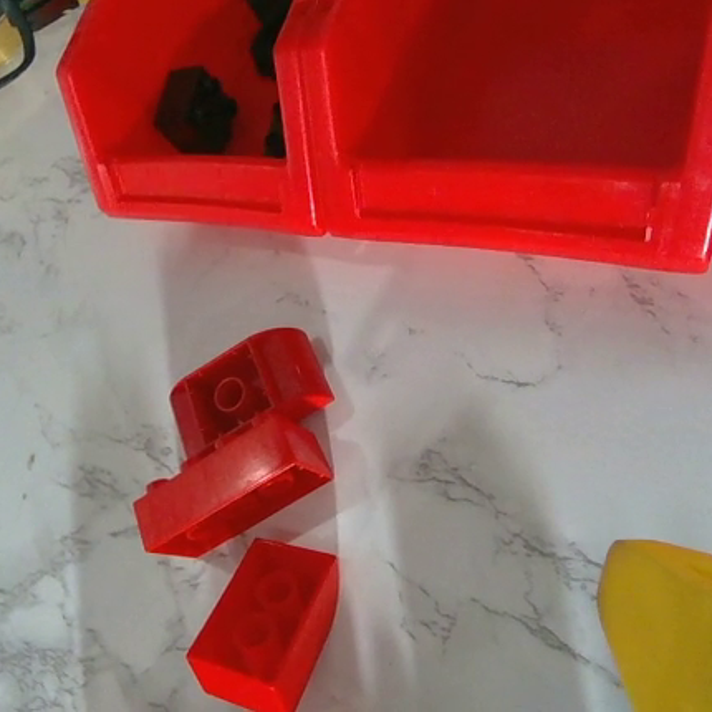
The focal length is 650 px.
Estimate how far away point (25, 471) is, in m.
0.306
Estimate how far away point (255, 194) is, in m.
0.250
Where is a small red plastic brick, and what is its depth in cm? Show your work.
Location: (255, 649)
Edge pixels: (219, 601), (322, 647)
Span in the image = √((322 - 219)² + (647 - 601)²) = 113 px
True span ≈ 3.6 cm
Distance from the camera = focal length × true span / span in the image = 650 × 3.6 / 113 = 20.7 cm
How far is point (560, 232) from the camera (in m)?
0.193
